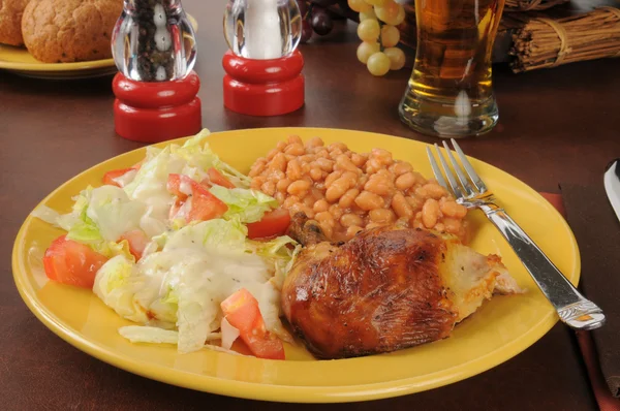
What's the z-distance of the tomato wedge @ (251, 325) from the camera (inches)? Leave out the unit. Answer: 23.6
what's the real distance the yellow plate @ (306, 372) to the silver fork @ (516, 240)
Answer in inches. Leave out the unit. Answer: 6.8
Out of the silver fork @ (516, 240) and the yellow plate @ (306, 372), which is closer in? Answer: yellow plate
So is the spot at (244, 84) further from the camera than 80 inches, would you say? Answer yes or no. Answer: No.
